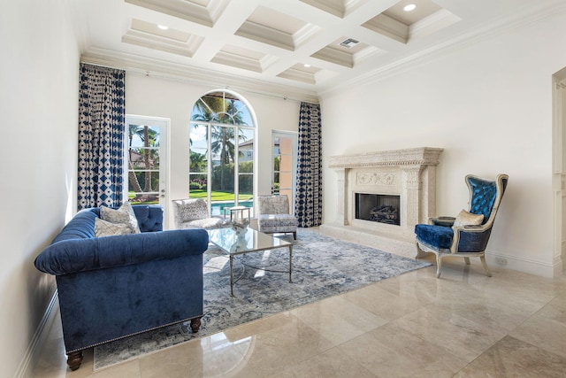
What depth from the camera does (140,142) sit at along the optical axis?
5102 millimetres

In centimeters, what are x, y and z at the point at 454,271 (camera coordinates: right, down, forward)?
(213, 103, 367)

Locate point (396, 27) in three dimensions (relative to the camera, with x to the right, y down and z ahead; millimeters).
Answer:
(1596, -2261, 4141)

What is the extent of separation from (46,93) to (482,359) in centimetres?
362

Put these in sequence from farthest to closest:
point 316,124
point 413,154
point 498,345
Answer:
1. point 316,124
2. point 413,154
3. point 498,345

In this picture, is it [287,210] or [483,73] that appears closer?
[483,73]

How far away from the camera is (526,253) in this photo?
3.63 m

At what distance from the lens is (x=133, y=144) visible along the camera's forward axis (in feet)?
16.5

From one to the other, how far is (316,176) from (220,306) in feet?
15.0

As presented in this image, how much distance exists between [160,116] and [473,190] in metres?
4.94

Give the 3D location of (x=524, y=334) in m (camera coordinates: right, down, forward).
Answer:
(1.81, 1.08, 2.20)

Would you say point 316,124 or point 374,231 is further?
point 316,124

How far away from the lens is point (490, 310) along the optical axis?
2.59 m

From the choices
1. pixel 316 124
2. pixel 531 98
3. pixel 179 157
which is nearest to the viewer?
pixel 531 98

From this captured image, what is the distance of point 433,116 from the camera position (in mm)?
4617

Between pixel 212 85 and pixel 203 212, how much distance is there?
2430 mm

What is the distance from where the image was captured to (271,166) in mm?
6359

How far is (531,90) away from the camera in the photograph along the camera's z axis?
11.7 ft

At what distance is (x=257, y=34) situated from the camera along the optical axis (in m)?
4.28

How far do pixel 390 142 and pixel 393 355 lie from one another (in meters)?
4.04

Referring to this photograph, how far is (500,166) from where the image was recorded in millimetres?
3861

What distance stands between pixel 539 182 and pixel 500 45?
6.02 feet

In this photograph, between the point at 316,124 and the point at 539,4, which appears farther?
the point at 316,124
